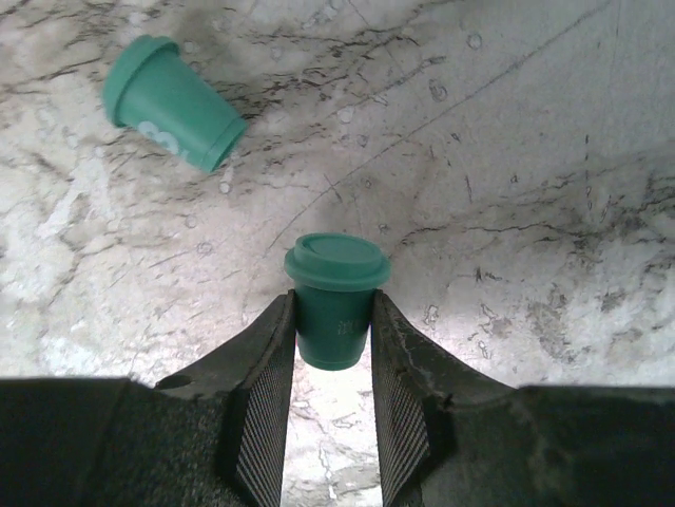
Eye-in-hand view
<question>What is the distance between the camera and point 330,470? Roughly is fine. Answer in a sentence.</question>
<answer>The depth is 19 cm.</answer>
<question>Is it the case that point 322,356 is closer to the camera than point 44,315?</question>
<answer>yes</answer>
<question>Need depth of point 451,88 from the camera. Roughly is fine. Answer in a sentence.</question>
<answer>The depth is 16 cm.</answer>
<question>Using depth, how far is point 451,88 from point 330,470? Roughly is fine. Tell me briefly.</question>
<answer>About 17 cm.</answer>
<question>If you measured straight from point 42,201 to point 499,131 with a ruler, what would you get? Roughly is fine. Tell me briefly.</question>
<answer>approx 19 cm</answer>
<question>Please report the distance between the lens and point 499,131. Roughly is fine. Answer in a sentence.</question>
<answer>The camera is 16 cm from point 499,131.</answer>
